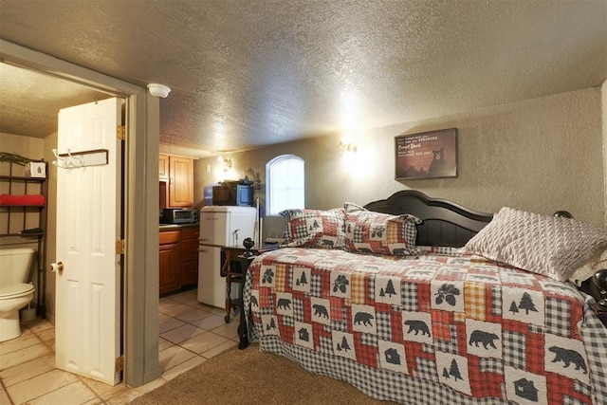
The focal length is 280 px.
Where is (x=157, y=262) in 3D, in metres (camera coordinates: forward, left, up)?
(2.03, 1.05, -0.43)

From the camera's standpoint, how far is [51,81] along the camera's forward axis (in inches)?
74.2

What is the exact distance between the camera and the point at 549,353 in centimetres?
130

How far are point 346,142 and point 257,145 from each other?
1.37 m

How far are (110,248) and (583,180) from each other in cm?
351

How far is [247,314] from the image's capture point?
7.77 ft

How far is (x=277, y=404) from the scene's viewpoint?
1715mm

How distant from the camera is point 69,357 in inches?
80.6

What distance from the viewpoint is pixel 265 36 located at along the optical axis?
4.74 ft

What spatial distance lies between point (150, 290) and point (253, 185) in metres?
2.33

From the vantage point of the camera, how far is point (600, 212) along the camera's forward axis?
82.7 inches

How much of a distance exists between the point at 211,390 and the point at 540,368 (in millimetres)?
1861

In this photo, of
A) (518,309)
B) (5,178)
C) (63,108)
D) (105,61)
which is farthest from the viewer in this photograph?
(5,178)

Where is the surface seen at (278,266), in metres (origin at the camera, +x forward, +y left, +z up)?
(2.19, 0.20, -0.49)

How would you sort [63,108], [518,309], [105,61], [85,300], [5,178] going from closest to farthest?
[518,309]
[105,61]
[85,300]
[63,108]
[5,178]

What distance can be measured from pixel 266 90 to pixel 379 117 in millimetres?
1226

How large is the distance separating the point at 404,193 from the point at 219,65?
203cm

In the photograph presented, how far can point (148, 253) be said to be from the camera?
197 centimetres

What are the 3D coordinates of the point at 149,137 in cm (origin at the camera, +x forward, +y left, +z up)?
(200, 110, 47)

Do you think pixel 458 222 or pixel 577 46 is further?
pixel 458 222

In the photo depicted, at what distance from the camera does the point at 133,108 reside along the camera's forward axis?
1.93m

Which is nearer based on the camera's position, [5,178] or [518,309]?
[518,309]

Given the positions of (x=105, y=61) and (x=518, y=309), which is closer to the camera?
(x=518, y=309)
